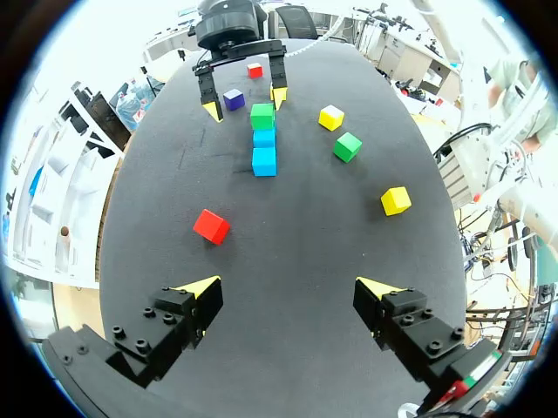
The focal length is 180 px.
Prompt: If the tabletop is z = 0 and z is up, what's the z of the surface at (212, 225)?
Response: 28 millimetres

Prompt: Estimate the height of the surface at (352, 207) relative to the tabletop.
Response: 0 millimetres

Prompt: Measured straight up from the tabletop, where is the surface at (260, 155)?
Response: 29 millimetres

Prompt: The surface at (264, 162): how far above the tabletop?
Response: 29 millimetres

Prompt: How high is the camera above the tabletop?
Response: 225 millimetres

